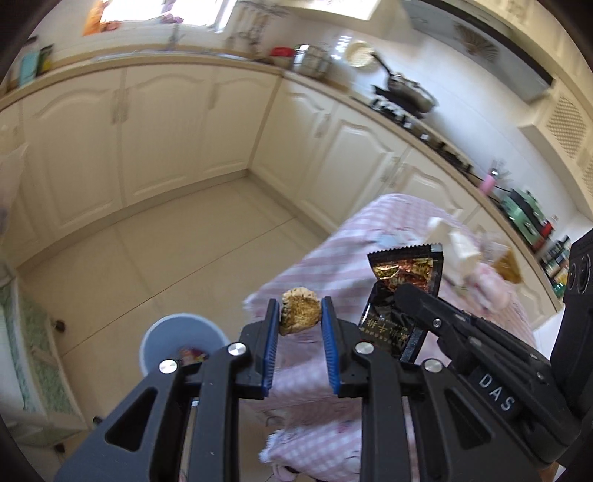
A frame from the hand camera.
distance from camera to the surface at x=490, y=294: 27 cm
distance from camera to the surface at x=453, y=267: 26 cm
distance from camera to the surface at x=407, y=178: 92 cm
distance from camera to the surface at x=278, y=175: 136 cm
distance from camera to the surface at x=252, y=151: 137 cm
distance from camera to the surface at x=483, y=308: 28 cm
